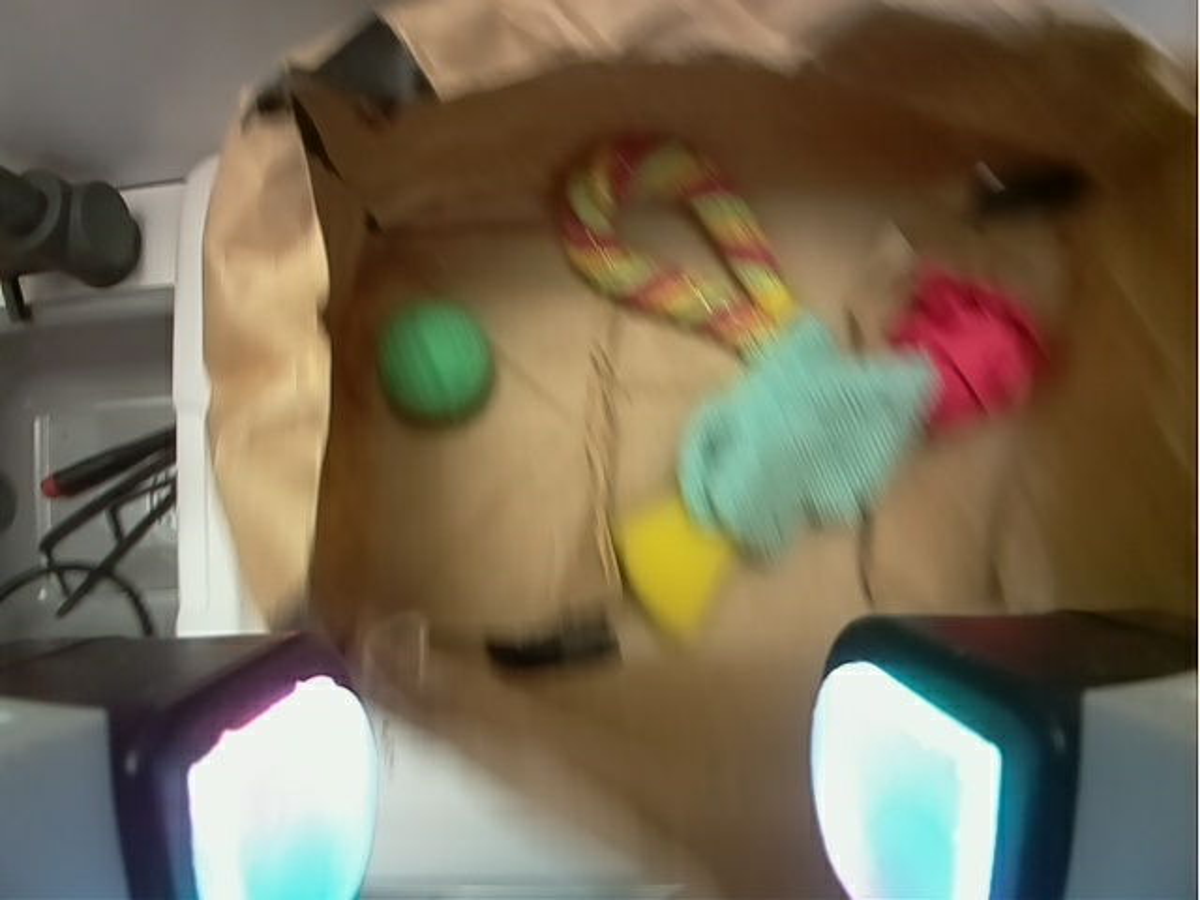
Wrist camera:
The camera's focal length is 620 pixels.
Someone facing the camera is told to glance toward the red fabric ball @ (977,336). With 12 o'clock straight ahead, should they glance nearer 9 o'clock or 3 o'clock?
Answer: 9 o'clock
Suppose an object were set at the exact midpoint of the green ball @ (435,351) and the red fabric ball @ (977,336). Would it show up right of the green ball @ (435,351) in the image?
Answer: yes
